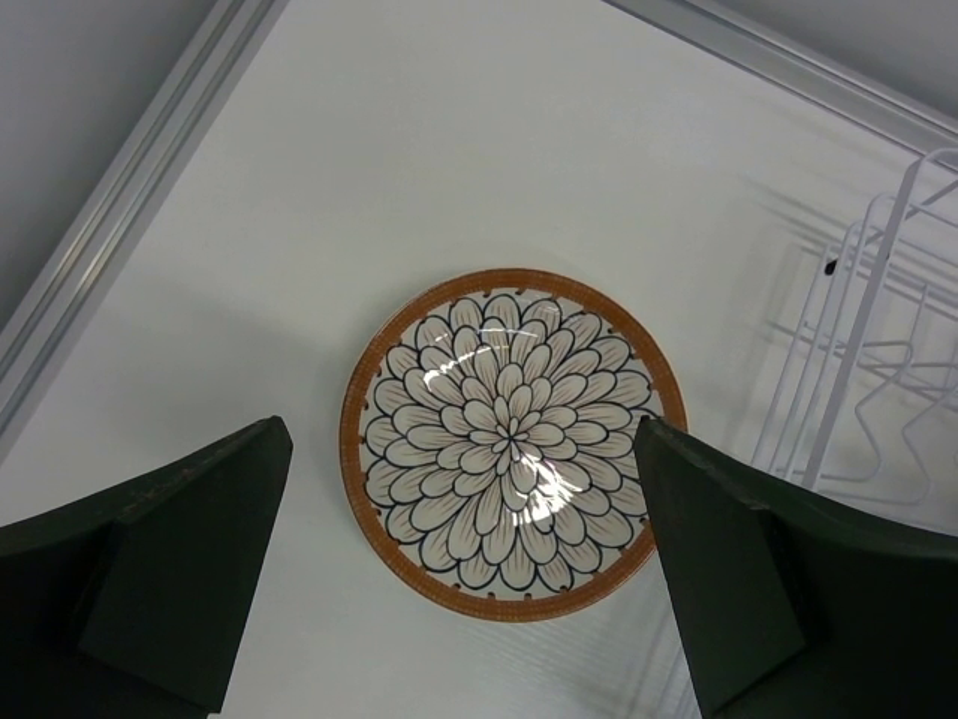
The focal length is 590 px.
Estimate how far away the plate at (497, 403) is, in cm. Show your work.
Physical span ≈ 20.4 cm
Edge pixels: (462, 611), (551, 275)
Span in the image = √((551 − 462)² + (611 − 275)²) = 348 px
Depth = focal length × physical span ÷ span in the image = 590 × 20.4 ÷ 348 = 34.6 cm
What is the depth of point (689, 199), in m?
0.41
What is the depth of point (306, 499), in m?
0.36
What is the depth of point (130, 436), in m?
0.36
